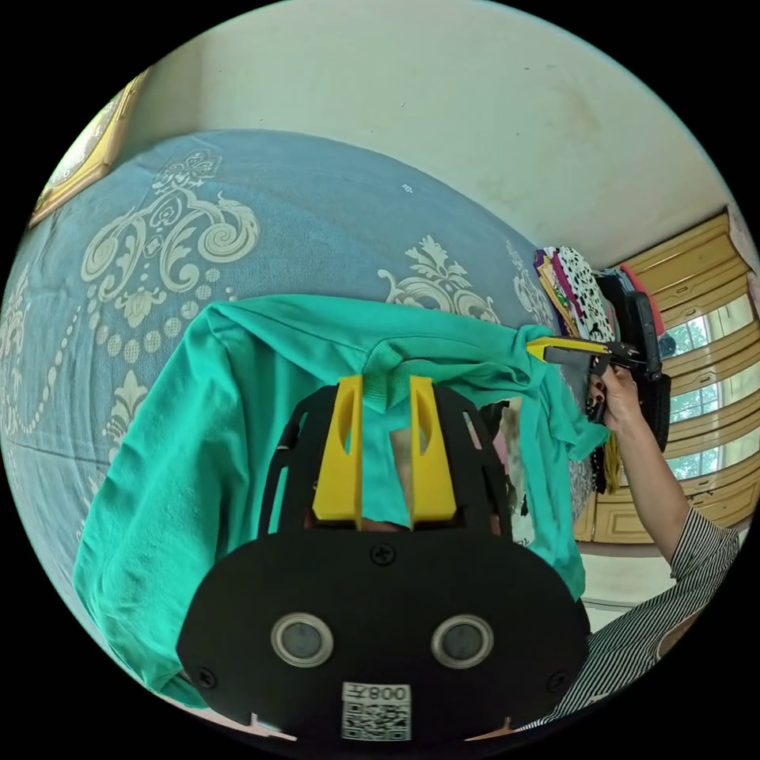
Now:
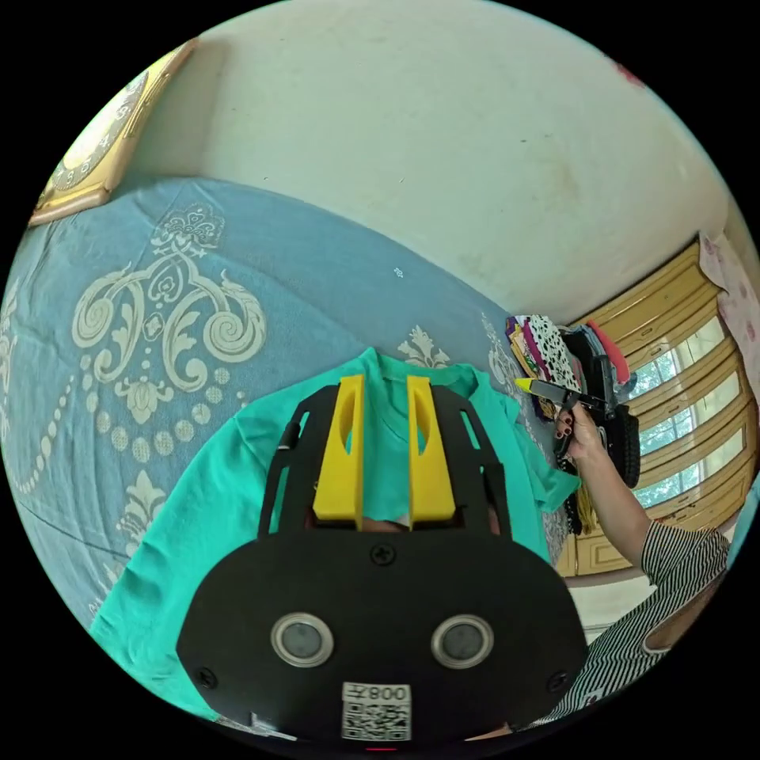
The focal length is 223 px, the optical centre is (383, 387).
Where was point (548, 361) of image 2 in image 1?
[579, 296]
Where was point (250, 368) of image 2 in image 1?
[241, 266]
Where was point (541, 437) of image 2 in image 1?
[571, 378]
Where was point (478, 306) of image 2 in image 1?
[502, 233]
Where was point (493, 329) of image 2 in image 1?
[519, 258]
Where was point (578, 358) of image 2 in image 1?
[611, 302]
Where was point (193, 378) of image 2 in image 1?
[185, 280]
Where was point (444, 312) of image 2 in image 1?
[461, 229]
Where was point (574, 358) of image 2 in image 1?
[607, 302]
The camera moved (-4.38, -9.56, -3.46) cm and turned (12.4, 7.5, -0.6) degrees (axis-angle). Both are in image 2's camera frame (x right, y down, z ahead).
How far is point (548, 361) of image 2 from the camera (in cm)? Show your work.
In image 1: (579, 296)
Lens distortion: too large to triangulate
Estimated depth ≈ 92.6 cm
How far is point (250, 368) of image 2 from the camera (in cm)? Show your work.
In image 1: (241, 266)
Lens distortion: too large to triangulate
Estimated depth ≈ 29.8 cm
